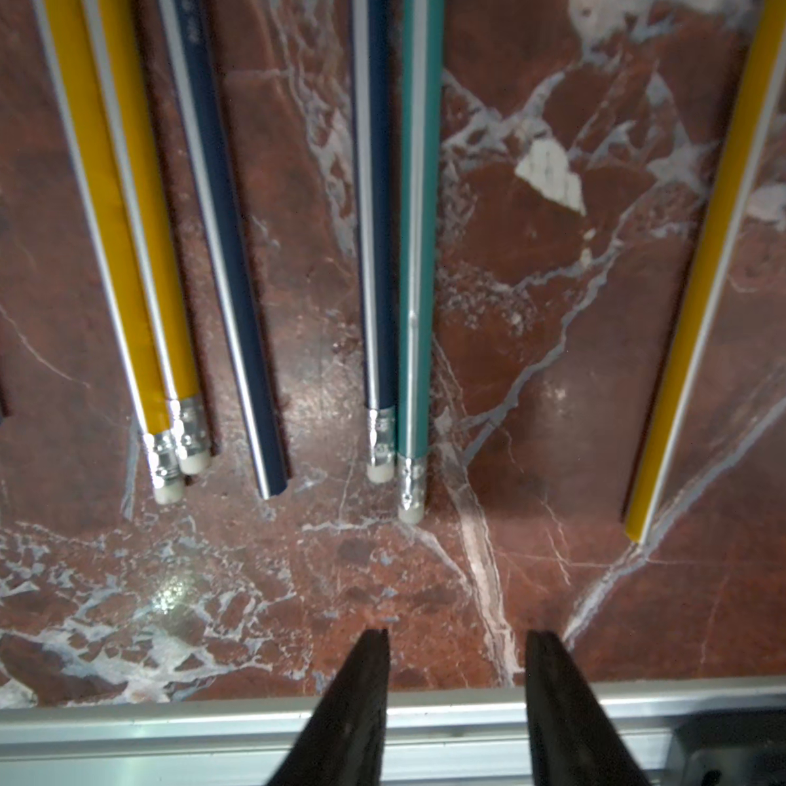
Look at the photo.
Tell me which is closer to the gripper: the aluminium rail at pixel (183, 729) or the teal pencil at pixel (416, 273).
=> The teal pencil
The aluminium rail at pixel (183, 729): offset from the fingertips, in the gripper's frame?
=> Left by 9.8 cm, then down by 8.2 cm, then forward by 2.8 cm
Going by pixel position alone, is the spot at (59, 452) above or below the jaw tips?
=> Above
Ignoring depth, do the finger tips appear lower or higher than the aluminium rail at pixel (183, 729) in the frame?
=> Higher
